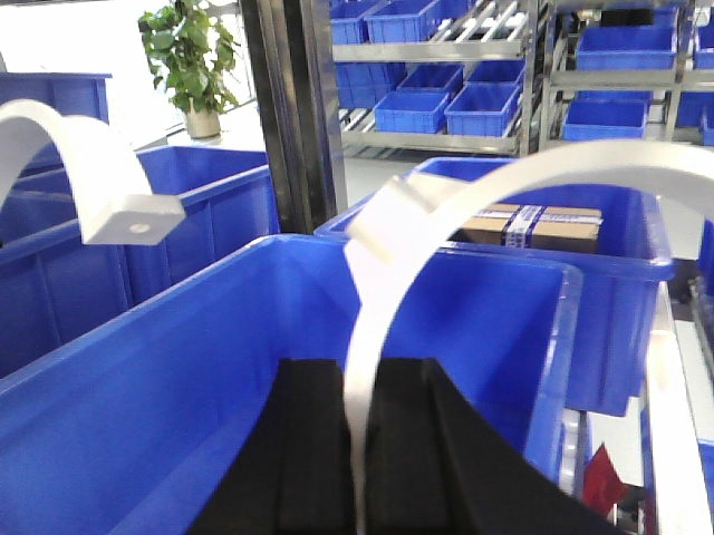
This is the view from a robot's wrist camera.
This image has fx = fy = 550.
Prompt: Judging from the image, how far is the surface at (199, 396) from the cardboard box at (534, 226) in inches?
Response: 21.7

Prompt: Estimate how far the surface at (318, 202) lies from the surface at (299, 470) in the physical scene. [inches]
Response: 31.4

Prompt: Depth estimate for the cardboard box at (534, 226), please. [inches]
Response: 33.0

Prompt: What depth does the camera see the surface at (299, 470) at in inches?
Response: 3.3

